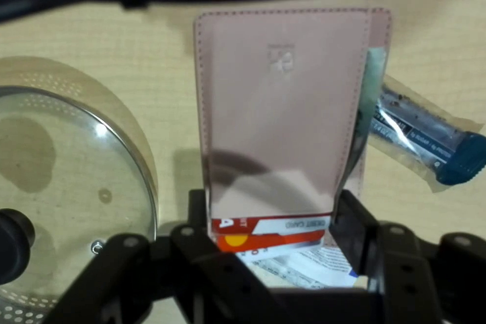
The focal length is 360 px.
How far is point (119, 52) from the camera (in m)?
0.28
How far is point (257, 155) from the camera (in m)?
0.15
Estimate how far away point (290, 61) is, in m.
0.13
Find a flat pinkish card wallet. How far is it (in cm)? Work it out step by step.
Pixel: (282, 112)
Opposite edges: (200, 137), (368, 132)
Size in the image = √((368 − 200)² + (137 − 132)²) = 168 px
Actual size ≈ 7.0 cm
Distance from the camera = focal length × actual size / size in the image = 360 × 7.0 / 168 = 15.0 cm
